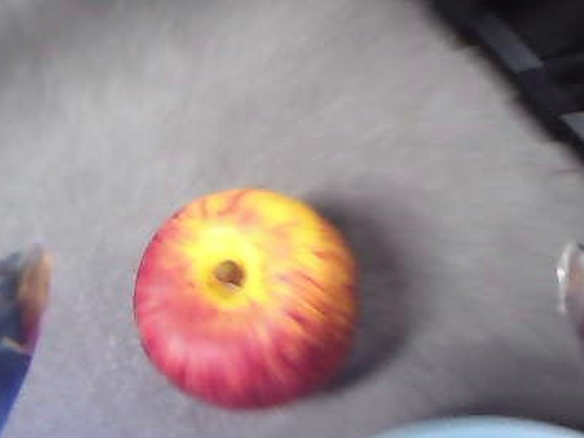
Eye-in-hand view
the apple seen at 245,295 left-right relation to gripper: Left
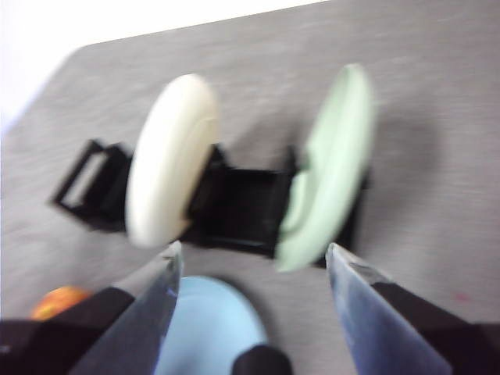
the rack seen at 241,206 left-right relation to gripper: Left
